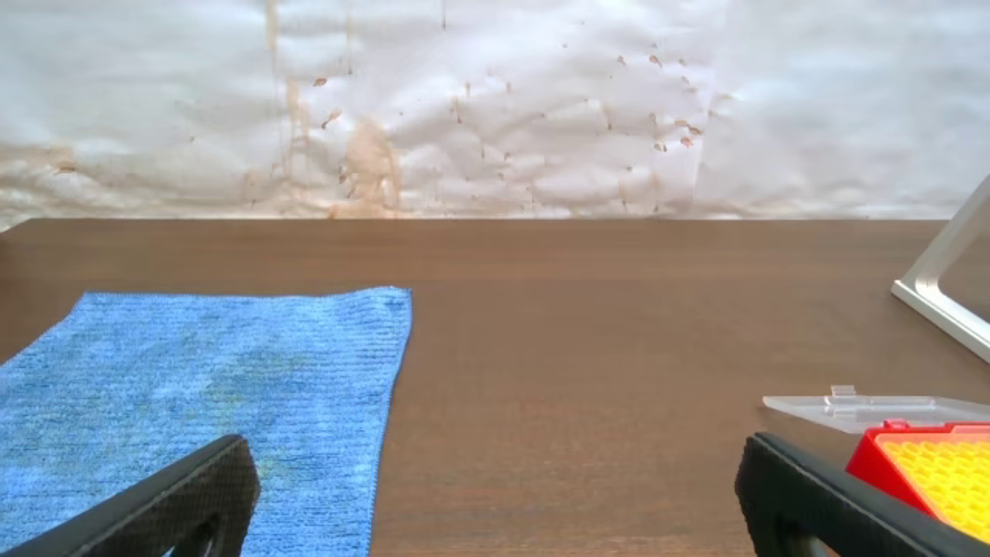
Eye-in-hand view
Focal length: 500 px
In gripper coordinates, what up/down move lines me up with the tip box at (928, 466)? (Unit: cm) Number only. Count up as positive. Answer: -10.7
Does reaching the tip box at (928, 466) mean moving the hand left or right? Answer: right
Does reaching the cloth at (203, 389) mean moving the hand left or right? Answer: left
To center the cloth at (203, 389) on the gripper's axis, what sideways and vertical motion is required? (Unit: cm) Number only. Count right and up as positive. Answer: -21.0, -15.0
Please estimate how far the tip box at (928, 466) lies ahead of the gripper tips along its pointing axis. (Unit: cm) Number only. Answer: 11.2
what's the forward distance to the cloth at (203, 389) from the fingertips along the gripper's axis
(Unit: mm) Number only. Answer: 195
